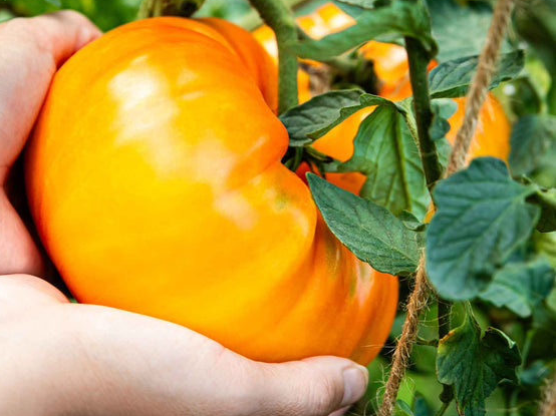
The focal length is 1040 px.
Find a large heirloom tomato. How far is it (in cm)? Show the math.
Pixel: (195, 195)
Edge pixels: (65, 63), (360, 361)
Apparent size = √((360 - 65)² + (361 - 63)²) = 419 px
True size ≈ 14.0 cm
Distance = focal length · true size / apparent size = 1040 · 14.0 / 419 = 34.7 cm
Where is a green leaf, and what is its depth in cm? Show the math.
Pixel: (476, 227)
Edge pixels: (445, 297), (503, 162)
Apparent size = √((503 - 445)² + (297 - 162)²) = 147 px
True size ≈ 3.9 cm
Distance = focal length · true size / apparent size = 1040 · 3.9 / 147 = 27.6 cm
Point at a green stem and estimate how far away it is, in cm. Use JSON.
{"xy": [269, 18], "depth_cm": 39.9}
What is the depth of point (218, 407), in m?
0.338
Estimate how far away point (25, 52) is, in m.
0.378
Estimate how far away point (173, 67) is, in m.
0.349
